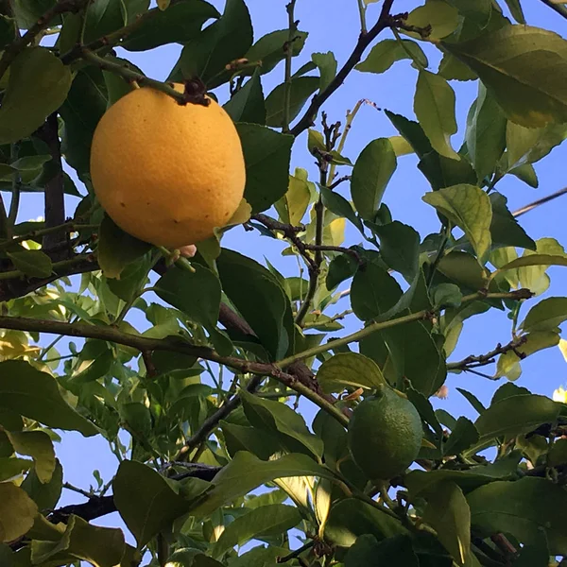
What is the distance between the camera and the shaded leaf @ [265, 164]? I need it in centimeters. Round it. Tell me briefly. From the viewpoint of this photo, the shaded leaf @ [265, 164] is 53 cm away.
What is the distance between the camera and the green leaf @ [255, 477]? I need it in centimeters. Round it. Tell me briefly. From the viewpoint of this photo, the green leaf @ [255, 477] is 49 cm away.
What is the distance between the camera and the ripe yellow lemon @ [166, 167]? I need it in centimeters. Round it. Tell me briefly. From the viewpoint of this photo, the ripe yellow lemon @ [166, 167] is 46 cm away.
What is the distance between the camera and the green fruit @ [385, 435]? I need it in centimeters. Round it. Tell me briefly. From the viewpoint of this photo, the green fruit @ [385, 435] is 51 cm away.
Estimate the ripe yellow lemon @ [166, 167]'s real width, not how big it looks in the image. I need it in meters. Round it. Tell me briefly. The width of the ripe yellow lemon @ [166, 167] is 0.07 m.
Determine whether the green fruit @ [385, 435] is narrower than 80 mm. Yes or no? yes
